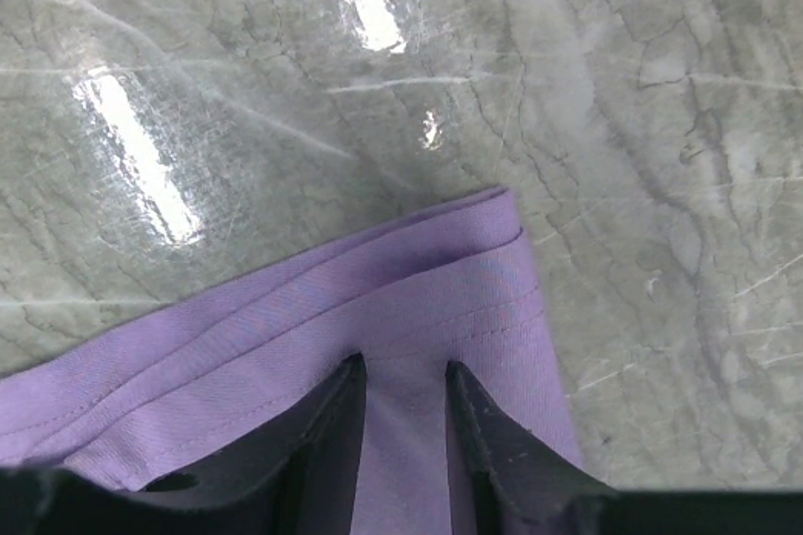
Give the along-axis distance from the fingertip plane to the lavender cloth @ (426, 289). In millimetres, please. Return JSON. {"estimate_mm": 14}
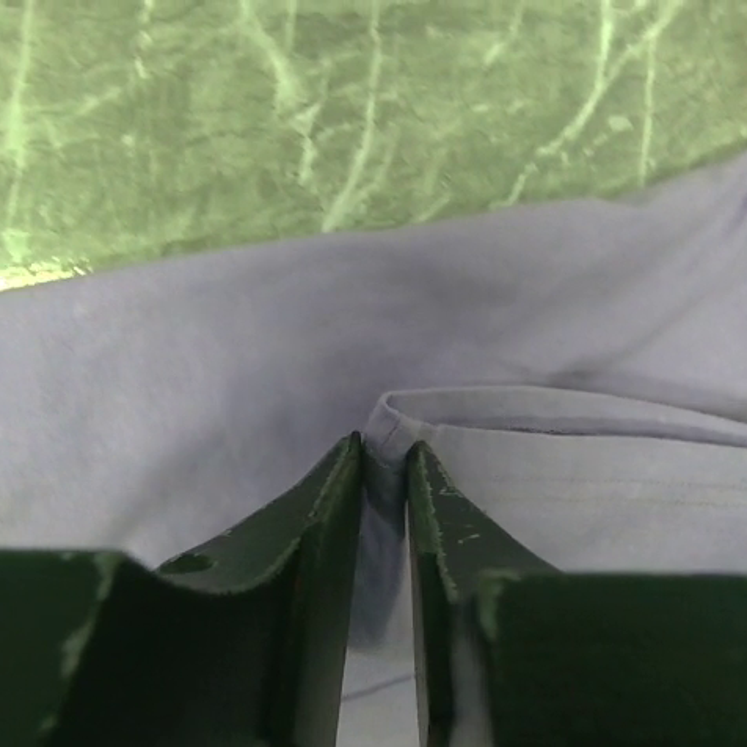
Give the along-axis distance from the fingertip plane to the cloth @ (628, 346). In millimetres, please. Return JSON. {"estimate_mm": 56}
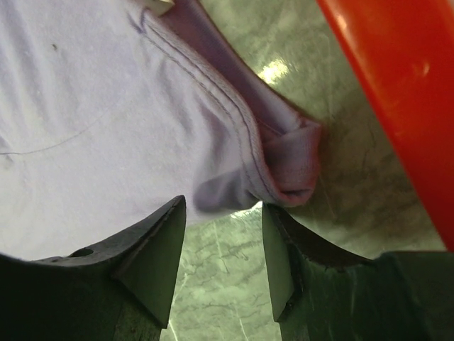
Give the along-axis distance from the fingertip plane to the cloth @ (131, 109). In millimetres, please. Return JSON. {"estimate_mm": 49}
